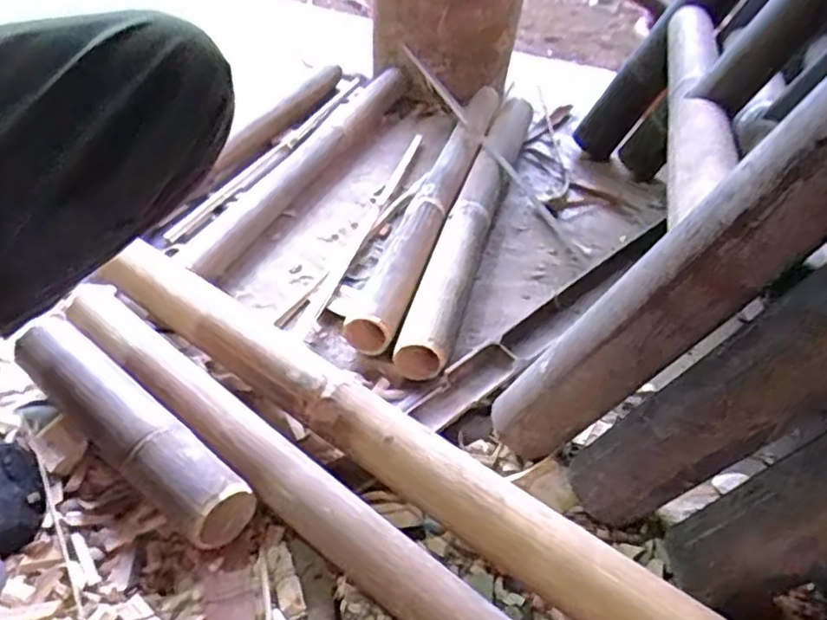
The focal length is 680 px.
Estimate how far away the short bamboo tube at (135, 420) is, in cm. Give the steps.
Endpoints: (29, 329), (239, 533)
Real size ≈ 24.1 cm
Size in pixels = √((239 − 29)² + (533 − 329)²) = 293 px
Depth = focal length × real size / size in pixels = 680 × 24.1 / 293 = 55.9 cm
